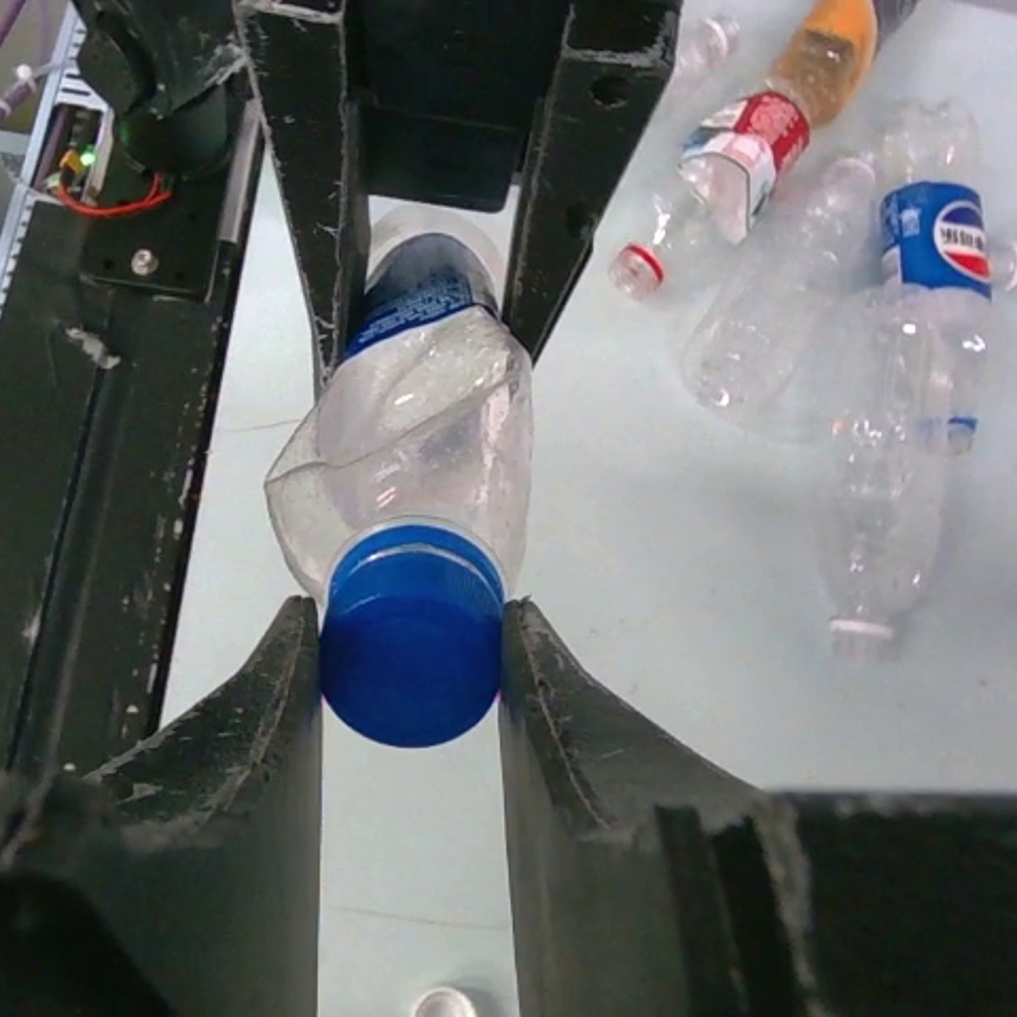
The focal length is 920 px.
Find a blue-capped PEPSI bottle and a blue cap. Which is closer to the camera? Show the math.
Blue-capped PEPSI bottle: pixel (933, 223), depth ≈ 55.4 cm
Blue cap: pixel (409, 636), depth ≈ 13.0 cm
Compare the depths: 13.0 < 55.4
Answer: blue cap
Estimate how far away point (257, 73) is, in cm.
18.2
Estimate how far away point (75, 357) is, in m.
0.497
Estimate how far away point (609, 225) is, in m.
0.576
